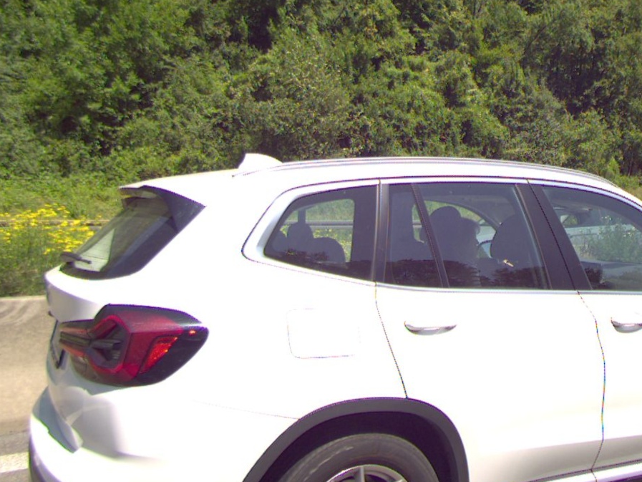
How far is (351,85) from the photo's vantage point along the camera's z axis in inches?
1493

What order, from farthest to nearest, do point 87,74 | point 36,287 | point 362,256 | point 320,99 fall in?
point 320,99, point 87,74, point 362,256, point 36,287

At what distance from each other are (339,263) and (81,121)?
3105 centimetres

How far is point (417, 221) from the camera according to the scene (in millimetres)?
4301

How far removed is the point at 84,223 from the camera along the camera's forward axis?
2.30m

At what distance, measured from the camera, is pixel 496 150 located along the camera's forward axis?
40.1 meters

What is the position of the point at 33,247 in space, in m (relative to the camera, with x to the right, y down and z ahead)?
(-0.94, 0.02, 2.49)

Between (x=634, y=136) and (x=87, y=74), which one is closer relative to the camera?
(x=87, y=74)

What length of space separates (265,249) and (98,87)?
30.0 metres

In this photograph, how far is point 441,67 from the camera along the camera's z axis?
134 ft

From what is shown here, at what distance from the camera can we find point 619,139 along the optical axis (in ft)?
153

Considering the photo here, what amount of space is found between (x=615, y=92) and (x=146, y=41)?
31264mm

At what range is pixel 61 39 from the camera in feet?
101

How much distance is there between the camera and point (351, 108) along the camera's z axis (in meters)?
37.3

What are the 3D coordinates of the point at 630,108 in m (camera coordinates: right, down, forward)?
(21.12, -8.64, 45.45)

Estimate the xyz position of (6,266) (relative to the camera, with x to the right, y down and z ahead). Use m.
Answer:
(-1.01, 0.08, 2.48)

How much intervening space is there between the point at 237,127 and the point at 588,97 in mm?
25644

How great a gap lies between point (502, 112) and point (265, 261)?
40.1 m

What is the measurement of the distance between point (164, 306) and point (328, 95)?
31127 mm

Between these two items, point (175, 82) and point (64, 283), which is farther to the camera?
point (175, 82)

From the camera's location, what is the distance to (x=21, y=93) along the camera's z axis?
32.2 metres

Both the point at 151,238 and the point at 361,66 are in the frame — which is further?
the point at 361,66

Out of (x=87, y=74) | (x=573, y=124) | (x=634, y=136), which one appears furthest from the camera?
(x=634, y=136)
